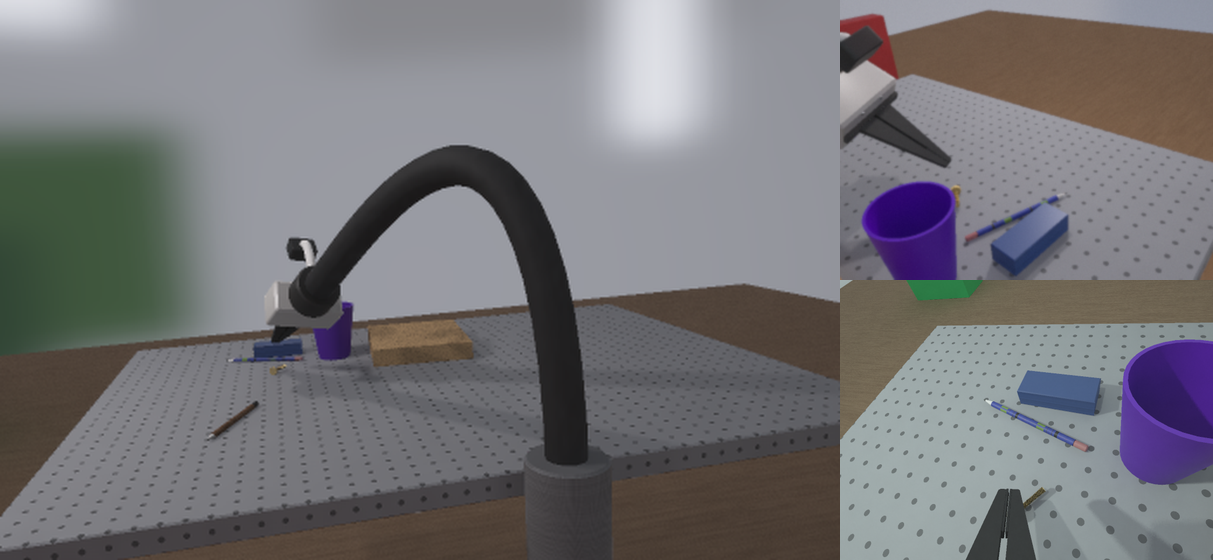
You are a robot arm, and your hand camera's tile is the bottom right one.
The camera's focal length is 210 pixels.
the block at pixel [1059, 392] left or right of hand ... right
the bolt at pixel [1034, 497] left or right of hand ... right
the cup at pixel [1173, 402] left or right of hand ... right
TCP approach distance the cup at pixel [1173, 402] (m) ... 0.06
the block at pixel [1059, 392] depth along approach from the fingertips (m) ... 0.11
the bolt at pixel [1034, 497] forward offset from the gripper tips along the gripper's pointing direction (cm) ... 3
